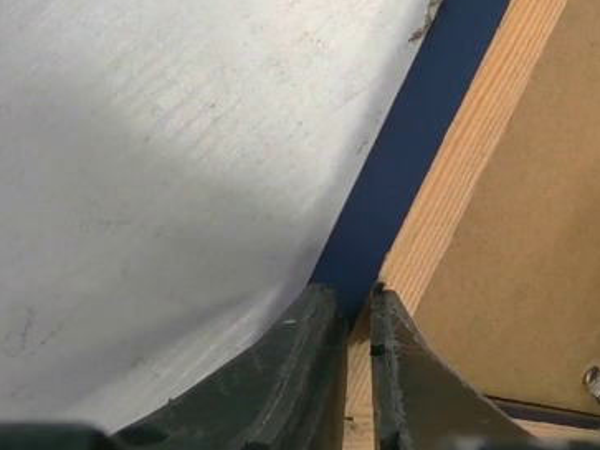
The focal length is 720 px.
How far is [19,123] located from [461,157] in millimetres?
90

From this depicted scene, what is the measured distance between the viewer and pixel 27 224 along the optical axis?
127mm

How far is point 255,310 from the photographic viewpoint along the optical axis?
0.515 ft

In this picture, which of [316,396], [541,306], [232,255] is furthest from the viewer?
[541,306]

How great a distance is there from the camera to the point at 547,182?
0.588 feet

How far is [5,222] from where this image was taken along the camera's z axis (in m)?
0.125

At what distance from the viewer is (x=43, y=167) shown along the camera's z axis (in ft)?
0.410

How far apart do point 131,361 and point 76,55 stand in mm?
61

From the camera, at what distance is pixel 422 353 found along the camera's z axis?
103 mm

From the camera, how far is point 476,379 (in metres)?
0.192

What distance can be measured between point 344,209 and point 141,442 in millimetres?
92

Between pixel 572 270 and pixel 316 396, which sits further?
pixel 572 270

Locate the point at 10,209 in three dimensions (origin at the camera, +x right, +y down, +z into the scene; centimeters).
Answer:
(-4.8, -0.3, 12.5)

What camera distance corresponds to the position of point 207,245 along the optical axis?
5.74 inches

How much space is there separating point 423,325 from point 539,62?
6.9cm

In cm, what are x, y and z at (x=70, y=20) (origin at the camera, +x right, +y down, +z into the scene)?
(-3.6, -3.3, 11.8)

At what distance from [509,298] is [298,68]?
89mm

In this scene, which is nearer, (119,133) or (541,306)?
(119,133)

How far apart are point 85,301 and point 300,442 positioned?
0.204 feet

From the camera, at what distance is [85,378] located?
0.143m

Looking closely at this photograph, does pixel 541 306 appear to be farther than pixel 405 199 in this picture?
Yes

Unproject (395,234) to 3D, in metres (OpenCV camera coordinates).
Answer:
(0.021, 0.002, 0.155)

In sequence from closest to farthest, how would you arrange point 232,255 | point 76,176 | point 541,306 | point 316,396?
1. point 316,396
2. point 76,176
3. point 232,255
4. point 541,306
